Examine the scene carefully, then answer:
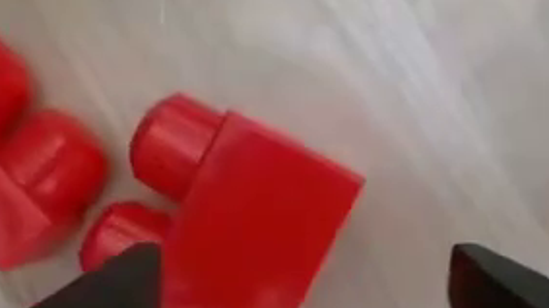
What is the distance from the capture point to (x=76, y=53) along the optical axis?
0.187m

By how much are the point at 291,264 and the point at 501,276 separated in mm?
68

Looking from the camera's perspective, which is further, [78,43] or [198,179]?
[78,43]

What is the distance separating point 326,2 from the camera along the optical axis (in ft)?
0.594

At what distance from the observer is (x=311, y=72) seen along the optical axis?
0.598ft

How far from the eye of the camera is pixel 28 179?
16.1 centimetres

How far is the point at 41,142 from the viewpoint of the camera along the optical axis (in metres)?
0.163

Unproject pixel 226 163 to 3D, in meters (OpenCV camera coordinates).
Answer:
(-0.012, 0.002, 0.153)

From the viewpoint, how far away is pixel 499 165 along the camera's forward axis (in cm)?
17.9

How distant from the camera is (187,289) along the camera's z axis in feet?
0.505

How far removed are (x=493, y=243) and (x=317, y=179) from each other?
0.062m

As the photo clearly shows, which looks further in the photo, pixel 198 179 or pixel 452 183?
pixel 452 183

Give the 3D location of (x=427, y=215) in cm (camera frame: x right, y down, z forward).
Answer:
(4.4, 1.8, 18.1)

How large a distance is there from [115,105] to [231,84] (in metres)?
0.036

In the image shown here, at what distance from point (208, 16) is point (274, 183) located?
6.0 centimetres

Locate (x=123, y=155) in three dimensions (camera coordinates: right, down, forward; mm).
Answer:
(-46, 1, 187)

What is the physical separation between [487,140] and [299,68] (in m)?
0.057

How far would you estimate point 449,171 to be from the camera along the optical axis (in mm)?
180

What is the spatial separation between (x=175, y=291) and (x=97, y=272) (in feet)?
0.219

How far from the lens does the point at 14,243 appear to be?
159 mm

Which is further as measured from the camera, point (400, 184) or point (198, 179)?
point (400, 184)
